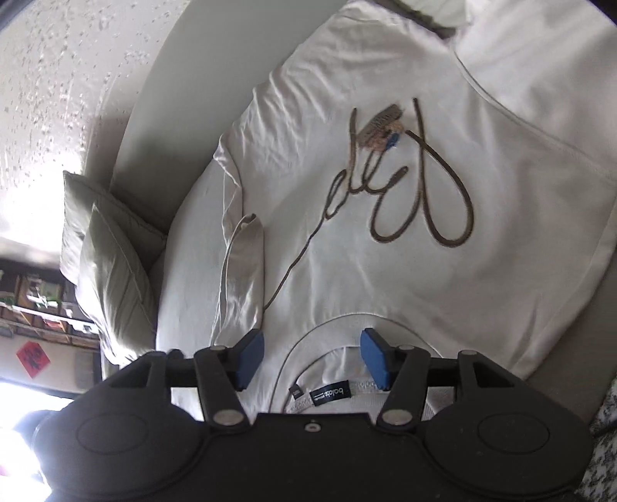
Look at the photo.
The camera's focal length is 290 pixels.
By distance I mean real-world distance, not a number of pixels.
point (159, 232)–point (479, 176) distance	0.918 m
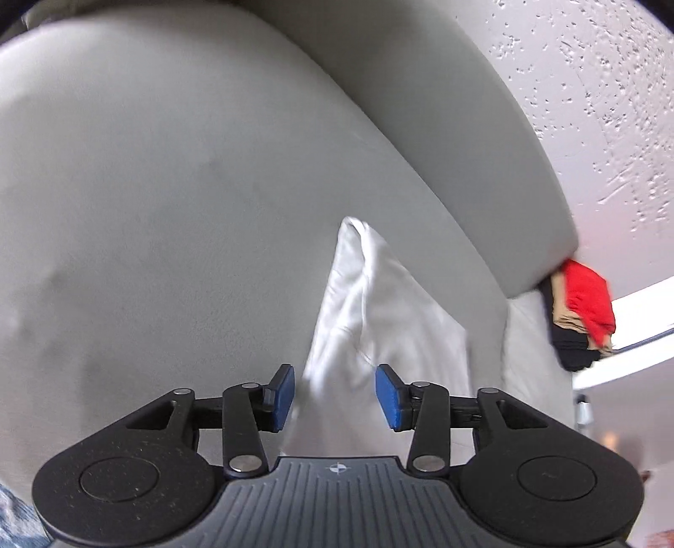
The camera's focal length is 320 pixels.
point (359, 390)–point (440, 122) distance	0.492 m
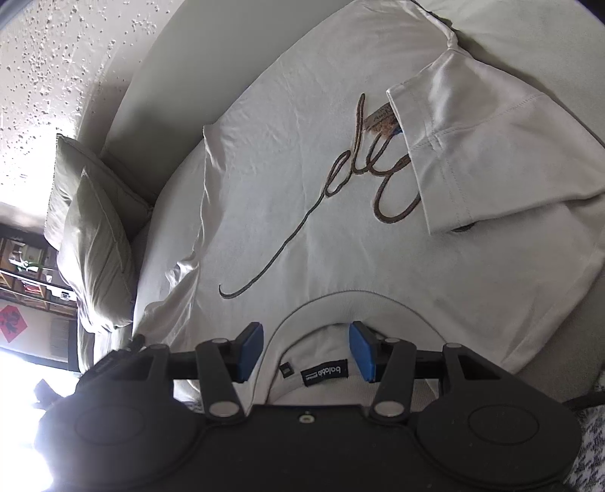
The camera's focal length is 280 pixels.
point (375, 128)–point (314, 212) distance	0.090 m
